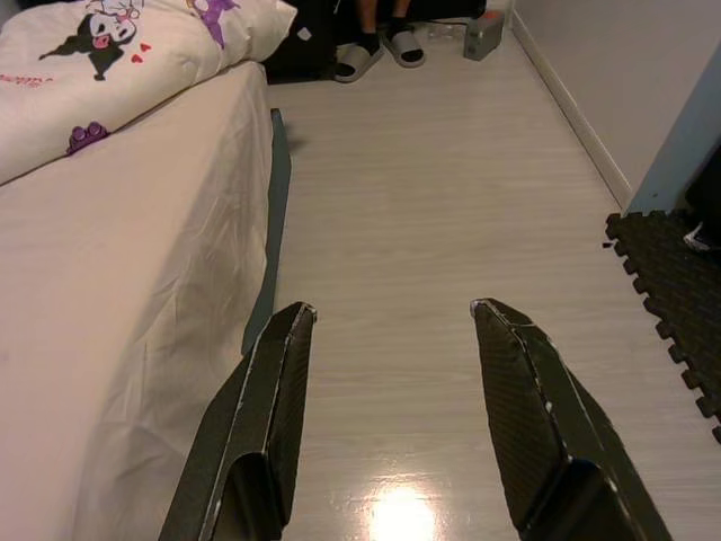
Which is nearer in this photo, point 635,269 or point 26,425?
point 26,425

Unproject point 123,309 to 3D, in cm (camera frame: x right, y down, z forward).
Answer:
(-27.4, 4.7, 54.8)

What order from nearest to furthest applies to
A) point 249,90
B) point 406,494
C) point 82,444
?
point 82,444 < point 406,494 < point 249,90

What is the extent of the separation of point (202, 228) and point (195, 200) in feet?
0.17

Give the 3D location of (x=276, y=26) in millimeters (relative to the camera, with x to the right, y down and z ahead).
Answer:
(-187, -544, 1059)

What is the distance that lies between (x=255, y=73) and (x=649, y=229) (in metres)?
0.98

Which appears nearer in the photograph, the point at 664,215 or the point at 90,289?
the point at 90,289

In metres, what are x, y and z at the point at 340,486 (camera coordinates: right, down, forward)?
(-0.034, 0.383, 0.833)

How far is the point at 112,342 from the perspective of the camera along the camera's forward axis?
0.52 metres

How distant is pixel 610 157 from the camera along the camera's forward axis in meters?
1.21

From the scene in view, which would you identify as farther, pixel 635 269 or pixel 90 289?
pixel 635 269

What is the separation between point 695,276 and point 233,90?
1.05 m

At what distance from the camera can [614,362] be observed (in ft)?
3.06

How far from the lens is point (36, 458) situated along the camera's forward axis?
441mm

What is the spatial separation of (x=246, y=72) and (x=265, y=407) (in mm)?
1063

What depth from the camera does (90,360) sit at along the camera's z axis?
0.50 meters

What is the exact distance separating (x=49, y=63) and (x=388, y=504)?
3.413ft

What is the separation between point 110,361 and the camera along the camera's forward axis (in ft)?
1.63

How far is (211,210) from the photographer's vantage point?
719 mm

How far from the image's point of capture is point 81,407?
46.9 centimetres

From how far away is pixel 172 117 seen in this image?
89.7 cm

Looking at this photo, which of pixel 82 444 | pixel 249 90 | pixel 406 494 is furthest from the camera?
pixel 249 90

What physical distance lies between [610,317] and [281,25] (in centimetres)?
96.6
